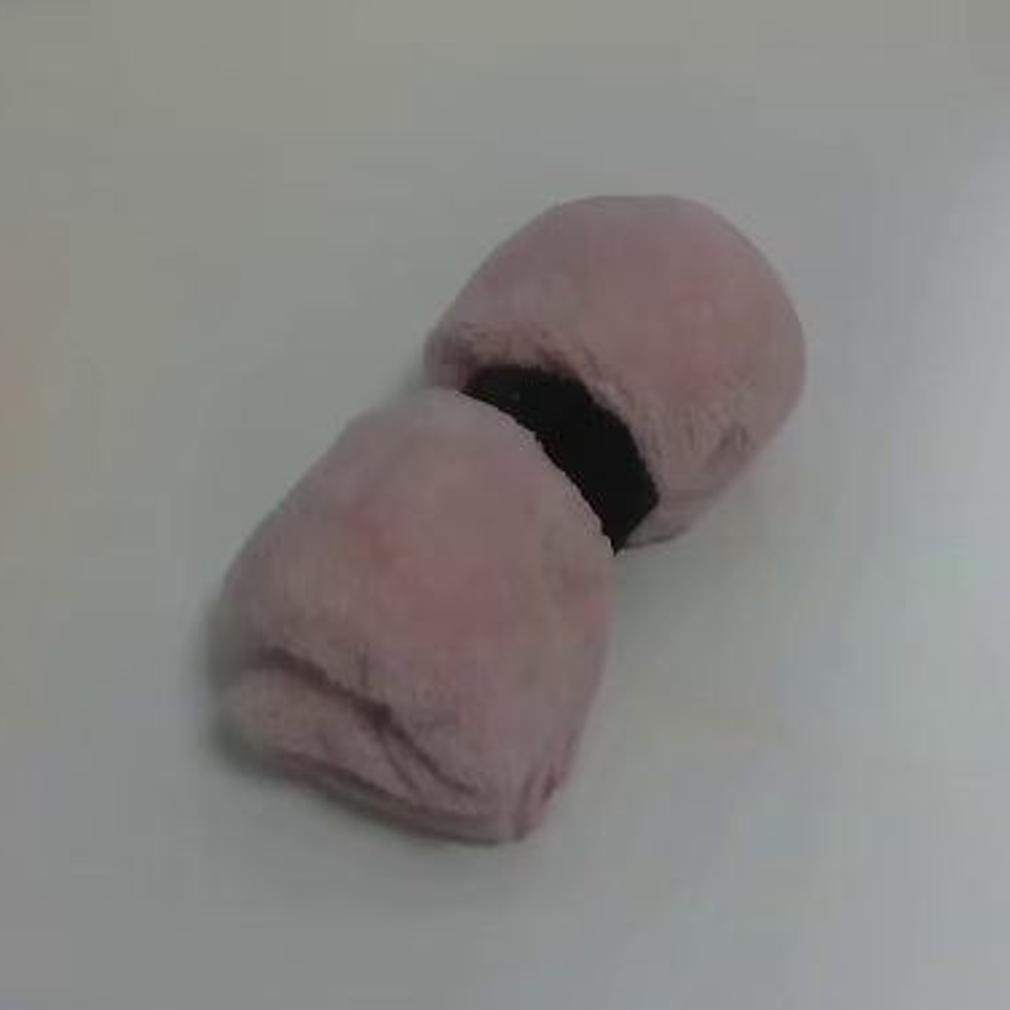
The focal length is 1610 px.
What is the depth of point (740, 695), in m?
0.43
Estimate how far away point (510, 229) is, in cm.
53.3
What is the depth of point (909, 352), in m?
0.50
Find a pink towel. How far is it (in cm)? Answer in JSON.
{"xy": [413, 612], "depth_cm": 35.5}
